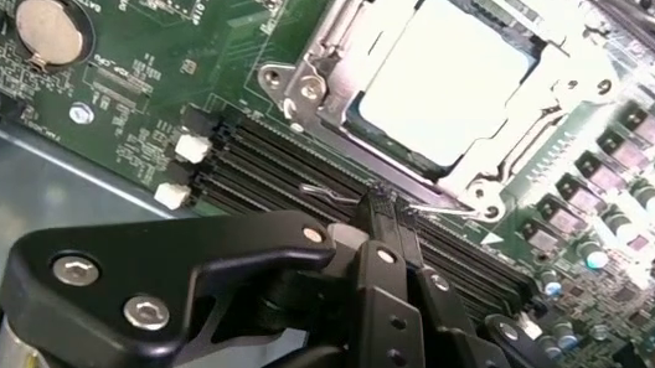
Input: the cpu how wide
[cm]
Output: The real width of the cpu is roughly 4.1 cm.
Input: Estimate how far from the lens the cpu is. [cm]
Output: The picture puts the cpu at a depth of 15.4 cm.
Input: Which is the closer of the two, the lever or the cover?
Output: Comparing how far the lever and the cover are from the camera, the nearer is the cover.
